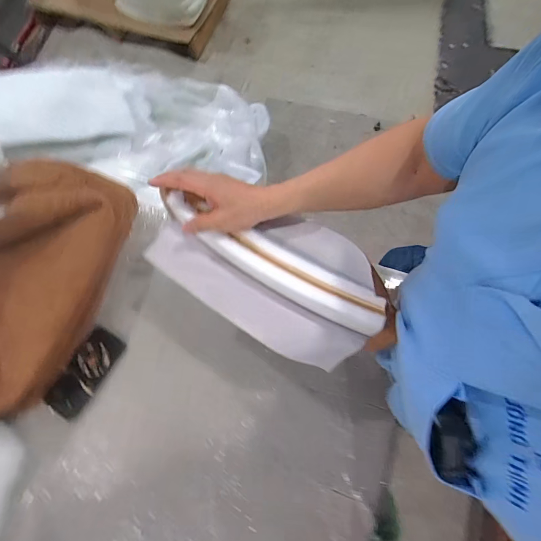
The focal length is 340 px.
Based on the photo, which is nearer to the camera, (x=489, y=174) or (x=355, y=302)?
(x=489, y=174)

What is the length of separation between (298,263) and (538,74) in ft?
1.032

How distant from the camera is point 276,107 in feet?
5.421

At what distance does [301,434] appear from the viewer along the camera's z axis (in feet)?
1.980

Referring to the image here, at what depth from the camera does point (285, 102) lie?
1.664 m

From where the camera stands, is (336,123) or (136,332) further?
(336,123)

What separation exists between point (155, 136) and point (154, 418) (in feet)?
3.507

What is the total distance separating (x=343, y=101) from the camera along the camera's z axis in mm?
1731

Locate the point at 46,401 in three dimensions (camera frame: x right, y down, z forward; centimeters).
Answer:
(-41.5, 24.3, 62.4)

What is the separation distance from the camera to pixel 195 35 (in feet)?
5.991

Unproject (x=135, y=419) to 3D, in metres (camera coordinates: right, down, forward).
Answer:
(-0.252, 0.278, 0.628)

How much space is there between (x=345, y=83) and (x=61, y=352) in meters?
1.748

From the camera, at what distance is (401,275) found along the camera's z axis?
2.243 feet

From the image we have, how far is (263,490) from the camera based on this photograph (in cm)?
58.1

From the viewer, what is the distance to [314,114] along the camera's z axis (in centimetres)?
167.4

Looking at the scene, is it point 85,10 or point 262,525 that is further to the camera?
point 85,10

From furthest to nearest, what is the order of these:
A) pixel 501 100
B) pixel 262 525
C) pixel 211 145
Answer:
1. pixel 211 145
2. pixel 262 525
3. pixel 501 100

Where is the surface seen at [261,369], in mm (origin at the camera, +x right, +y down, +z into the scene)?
(-17, 187, 635)

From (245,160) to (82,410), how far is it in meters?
0.966

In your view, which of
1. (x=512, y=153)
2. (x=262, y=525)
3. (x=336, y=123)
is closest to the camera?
(x=512, y=153)

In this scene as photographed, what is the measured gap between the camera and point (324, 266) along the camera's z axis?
0.484 meters

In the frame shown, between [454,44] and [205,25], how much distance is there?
131.1 centimetres

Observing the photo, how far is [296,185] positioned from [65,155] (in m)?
0.967
